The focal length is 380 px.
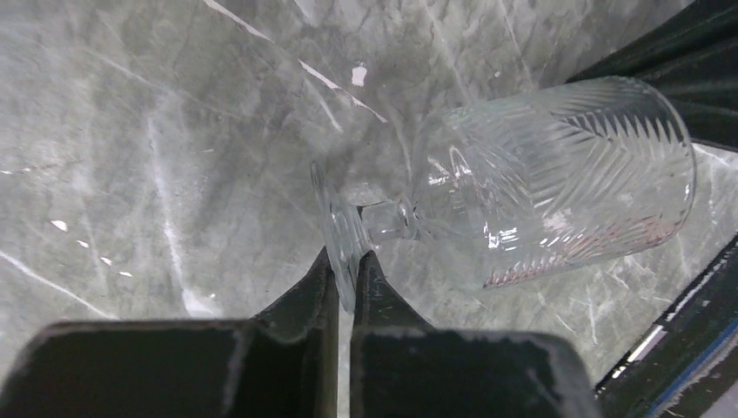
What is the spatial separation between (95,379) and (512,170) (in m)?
0.107

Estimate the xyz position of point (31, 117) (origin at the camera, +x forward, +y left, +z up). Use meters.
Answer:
(0.127, 0.115, 0.032)

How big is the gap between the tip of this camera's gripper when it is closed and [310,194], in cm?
3.3

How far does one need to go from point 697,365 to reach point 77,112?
402mm

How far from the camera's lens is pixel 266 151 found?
0.150 metres

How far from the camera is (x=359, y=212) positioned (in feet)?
0.449

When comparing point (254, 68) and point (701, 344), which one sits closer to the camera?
point (254, 68)

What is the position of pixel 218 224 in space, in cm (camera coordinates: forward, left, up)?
(15.6, 6.2, -0.5)

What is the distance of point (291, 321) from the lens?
0.077 metres

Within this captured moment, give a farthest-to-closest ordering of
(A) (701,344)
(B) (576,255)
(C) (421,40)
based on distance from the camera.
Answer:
(A) (701,344) > (C) (421,40) > (B) (576,255)

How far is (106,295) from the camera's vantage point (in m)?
0.156

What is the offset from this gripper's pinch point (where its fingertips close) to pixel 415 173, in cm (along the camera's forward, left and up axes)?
(-1.0, -2.4, 3.1)

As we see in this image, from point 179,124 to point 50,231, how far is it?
0.065 metres

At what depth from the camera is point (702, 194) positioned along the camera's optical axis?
0.707 ft

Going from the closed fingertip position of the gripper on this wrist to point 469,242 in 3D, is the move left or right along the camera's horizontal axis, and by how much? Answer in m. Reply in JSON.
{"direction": "right", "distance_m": 0.037}

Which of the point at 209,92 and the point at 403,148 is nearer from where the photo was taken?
the point at 209,92

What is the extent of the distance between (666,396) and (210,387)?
366mm

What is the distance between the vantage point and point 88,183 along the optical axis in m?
0.139

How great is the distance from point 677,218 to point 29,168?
0.730 ft

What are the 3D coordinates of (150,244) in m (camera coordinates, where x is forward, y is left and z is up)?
(0.153, 0.089, -0.013)

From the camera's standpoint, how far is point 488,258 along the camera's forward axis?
114 millimetres

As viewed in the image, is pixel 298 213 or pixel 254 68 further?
pixel 298 213

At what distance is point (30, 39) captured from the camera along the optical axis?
0.120 m

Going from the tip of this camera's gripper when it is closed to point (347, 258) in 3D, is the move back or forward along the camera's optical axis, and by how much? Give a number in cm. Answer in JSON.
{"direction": "back", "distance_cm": 2.3}

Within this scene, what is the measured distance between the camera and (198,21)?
5.05 inches

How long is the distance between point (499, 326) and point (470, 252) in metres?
0.121

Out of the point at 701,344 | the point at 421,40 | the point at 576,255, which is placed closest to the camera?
the point at 576,255
